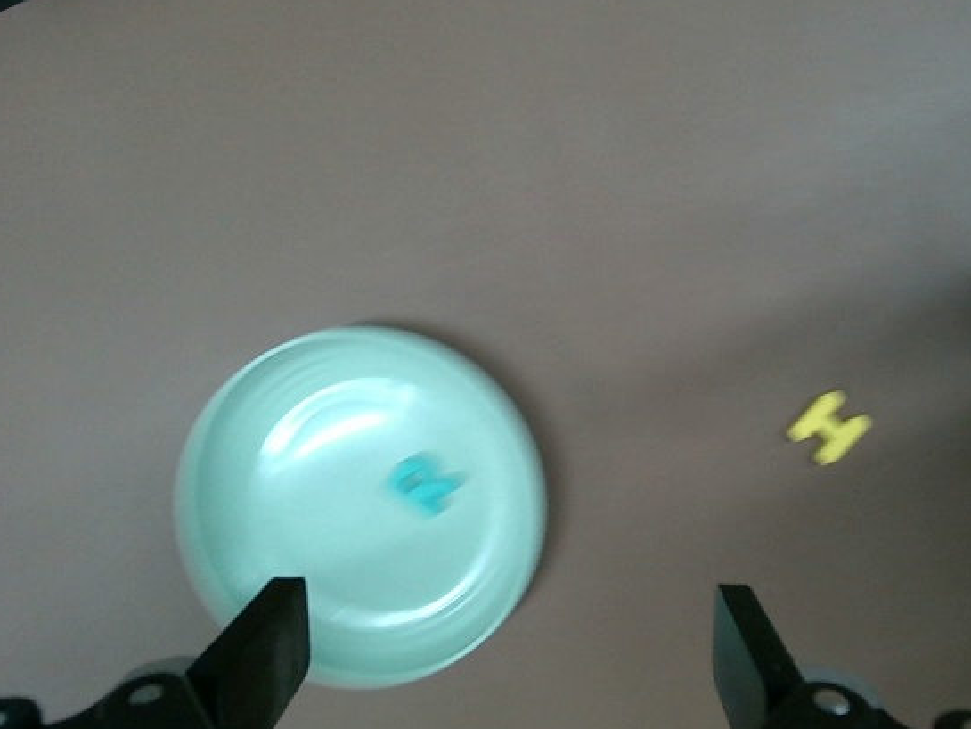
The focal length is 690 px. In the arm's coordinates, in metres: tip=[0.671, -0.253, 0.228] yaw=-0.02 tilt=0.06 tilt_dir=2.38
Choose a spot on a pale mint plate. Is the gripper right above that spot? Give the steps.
Pale mint plate: pixel (362, 464)
Going straight down, the gripper lands at: (556, 444)
Offset right in the image ≈ -0.112 m
Offset up in the image ≈ -0.009 m
Image right, in the arm's axes = (cos(yaw), sin(yaw)) = (cos(-0.02), sin(-0.02)) = (1.000, -0.020)
Image up, in the arm's axes = (-sin(yaw), cos(yaw)) = (0.020, 1.000)
Move = offset right × image right + offset up × image up = -0.112 × (1.000, -0.020) + (-0.009) × (0.020, 1.000) = (-0.112, -0.007) m
Target = tip + move = (0.671, -0.253) + (-0.112, -0.007) = (0.559, -0.260) m
Distance to move = √((-0.112)² + (-0.007)²) = 0.112 m
Lined up (within 0.02 m)? 0.112 ≥ 0.02, so no
